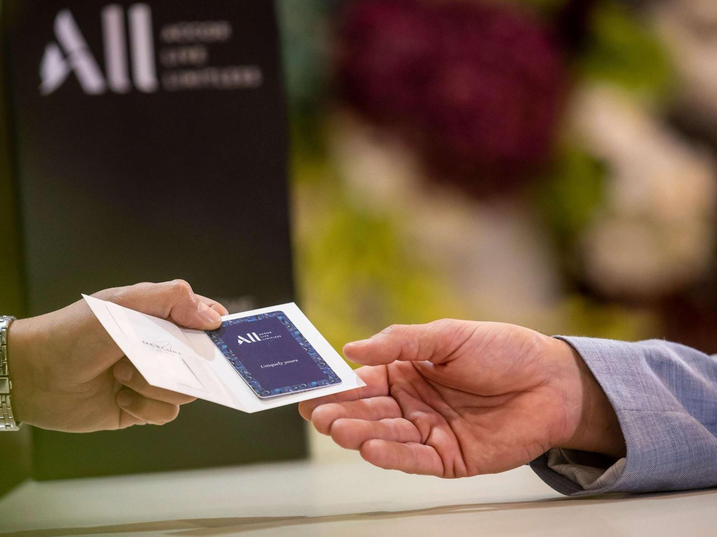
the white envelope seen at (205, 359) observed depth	715 millimeters
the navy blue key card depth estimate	730 millimeters
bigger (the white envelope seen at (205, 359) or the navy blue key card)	The white envelope
